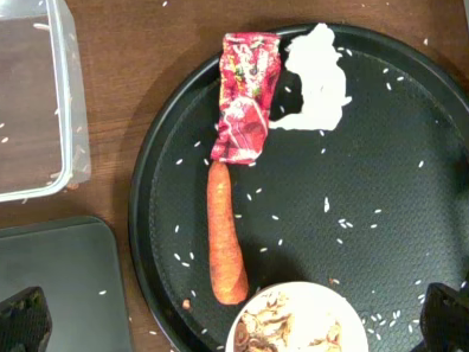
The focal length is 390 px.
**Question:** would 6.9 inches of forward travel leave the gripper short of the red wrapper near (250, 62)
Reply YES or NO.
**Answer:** YES

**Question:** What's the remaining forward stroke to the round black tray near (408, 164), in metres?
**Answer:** Approx. 0.277 metres.

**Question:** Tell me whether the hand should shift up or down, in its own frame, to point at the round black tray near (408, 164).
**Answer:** You'd move down.

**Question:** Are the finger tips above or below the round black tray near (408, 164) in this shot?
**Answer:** In the shot, the finger tips are below the round black tray near (408, 164).

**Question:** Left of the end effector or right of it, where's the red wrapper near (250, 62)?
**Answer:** Right, no doubt.

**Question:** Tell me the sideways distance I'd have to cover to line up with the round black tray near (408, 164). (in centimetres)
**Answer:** Approximately 16.9 centimetres right.

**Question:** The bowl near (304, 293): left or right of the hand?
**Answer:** My answer: right.

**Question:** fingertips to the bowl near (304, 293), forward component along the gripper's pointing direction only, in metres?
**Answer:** The bowl near (304, 293) is 0.191 metres ahead.

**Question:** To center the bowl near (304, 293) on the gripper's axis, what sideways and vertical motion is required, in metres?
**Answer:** Shift 0.060 metres right and 0.179 metres down.

